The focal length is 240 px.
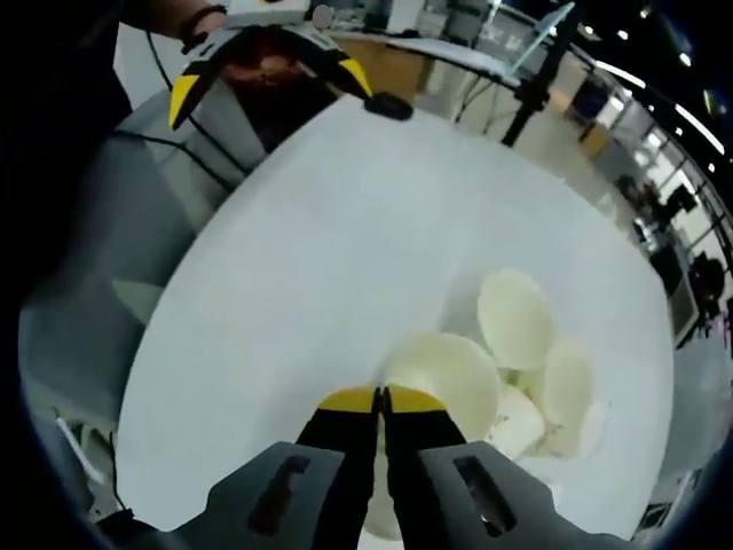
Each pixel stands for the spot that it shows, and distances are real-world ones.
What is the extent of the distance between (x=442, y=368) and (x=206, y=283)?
8.99 inches

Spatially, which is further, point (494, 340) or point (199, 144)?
point (199, 144)

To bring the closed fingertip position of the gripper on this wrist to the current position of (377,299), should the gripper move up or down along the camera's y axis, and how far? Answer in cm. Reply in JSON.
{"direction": "up", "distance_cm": 3.6}

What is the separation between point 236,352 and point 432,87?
224.5 cm

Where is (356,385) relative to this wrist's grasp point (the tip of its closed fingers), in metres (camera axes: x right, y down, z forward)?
(-0.030, 0.034, 0.062)

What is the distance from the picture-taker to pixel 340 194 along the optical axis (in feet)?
0.911

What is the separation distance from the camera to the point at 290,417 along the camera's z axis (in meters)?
0.167

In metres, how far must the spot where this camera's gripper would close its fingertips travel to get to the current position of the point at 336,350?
0.087

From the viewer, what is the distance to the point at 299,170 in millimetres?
287

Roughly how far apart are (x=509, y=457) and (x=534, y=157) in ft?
10.105

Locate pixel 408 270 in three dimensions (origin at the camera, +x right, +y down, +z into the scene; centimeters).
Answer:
(2.9, -0.8, 24.6)

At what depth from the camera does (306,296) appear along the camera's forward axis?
21.6 centimetres

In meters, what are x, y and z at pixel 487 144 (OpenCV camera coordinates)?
(0.222, -0.277, 0.411)

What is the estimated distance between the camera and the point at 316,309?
213mm

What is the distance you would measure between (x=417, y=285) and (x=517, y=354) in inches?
4.76

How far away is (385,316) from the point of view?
0.724 feet

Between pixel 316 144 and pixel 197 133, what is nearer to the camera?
pixel 197 133

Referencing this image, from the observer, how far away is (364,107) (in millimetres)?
392

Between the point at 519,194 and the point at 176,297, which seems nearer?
the point at 176,297

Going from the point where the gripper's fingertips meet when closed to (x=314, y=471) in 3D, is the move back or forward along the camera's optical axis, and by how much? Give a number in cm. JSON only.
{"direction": "back", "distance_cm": 7.9}

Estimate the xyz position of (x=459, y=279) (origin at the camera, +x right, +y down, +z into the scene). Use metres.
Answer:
(0.087, 0.000, 0.253)

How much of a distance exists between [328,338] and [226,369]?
10.0cm

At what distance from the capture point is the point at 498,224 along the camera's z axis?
305 millimetres

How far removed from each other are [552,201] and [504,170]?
119mm

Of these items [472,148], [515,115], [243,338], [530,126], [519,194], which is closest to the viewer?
[243,338]

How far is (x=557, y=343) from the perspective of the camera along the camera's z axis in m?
0.147

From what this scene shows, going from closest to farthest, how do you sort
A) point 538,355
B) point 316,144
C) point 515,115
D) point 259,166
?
1. point 538,355
2. point 259,166
3. point 316,144
4. point 515,115
